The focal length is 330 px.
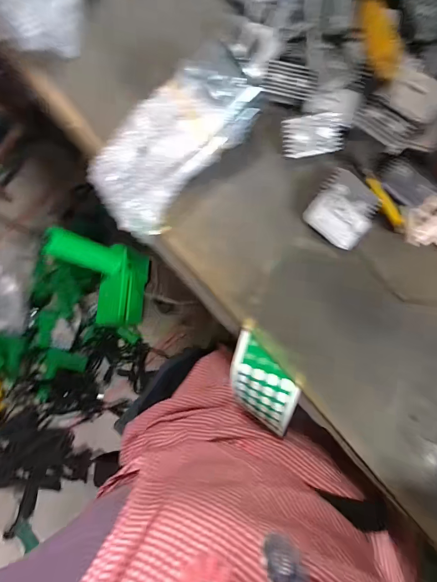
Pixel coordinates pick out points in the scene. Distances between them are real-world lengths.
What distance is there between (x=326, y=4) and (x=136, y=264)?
0.365 meters

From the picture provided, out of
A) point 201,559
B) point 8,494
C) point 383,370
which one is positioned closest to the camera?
point 201,559

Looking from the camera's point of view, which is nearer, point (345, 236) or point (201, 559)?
point (201, 559)

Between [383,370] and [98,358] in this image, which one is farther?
[98,358]

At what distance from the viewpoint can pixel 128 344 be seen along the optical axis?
1.053 m

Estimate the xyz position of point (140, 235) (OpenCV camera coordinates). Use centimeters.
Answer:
(-7.1, -5.0, 29.9)

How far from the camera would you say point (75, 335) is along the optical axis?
1016mm

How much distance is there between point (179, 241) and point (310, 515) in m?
0.266

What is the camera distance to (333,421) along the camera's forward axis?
0.284 m

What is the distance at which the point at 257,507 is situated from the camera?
0.250 metres

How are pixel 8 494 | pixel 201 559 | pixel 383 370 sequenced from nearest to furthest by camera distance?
1. pixel 201 559
2. pixel 383 370
3. pixel 8 494

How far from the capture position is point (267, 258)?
306 millimetres

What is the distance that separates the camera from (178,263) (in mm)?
310

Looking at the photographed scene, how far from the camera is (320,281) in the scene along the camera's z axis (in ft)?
0.982

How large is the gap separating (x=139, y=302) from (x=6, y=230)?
947 millimetres

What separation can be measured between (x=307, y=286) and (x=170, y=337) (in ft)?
2.690

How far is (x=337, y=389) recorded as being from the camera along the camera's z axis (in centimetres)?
28.7

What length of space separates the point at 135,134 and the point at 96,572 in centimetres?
30.4

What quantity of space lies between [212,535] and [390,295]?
0.769ft

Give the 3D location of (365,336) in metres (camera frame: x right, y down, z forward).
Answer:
(0.130, 0.040, 0.292)

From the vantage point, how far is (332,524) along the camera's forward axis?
0.288 metres

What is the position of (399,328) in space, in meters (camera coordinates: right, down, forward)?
(0.160, 0.033, 0.292)

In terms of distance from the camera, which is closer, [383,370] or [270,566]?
[270,566]
